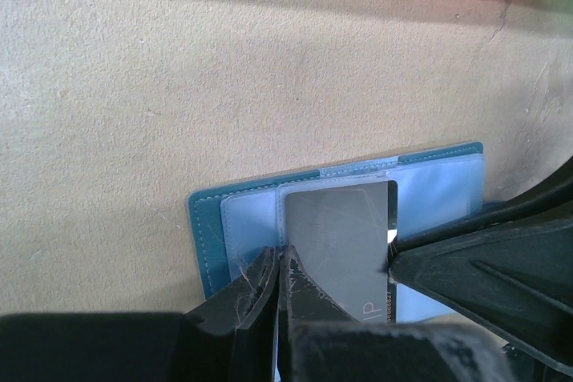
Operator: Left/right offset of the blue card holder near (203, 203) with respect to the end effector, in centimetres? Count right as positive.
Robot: -3.0
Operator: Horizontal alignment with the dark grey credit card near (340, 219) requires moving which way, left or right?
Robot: right
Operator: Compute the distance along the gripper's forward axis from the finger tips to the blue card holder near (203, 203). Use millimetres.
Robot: 10
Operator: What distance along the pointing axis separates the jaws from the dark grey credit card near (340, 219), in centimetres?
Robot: 1.9
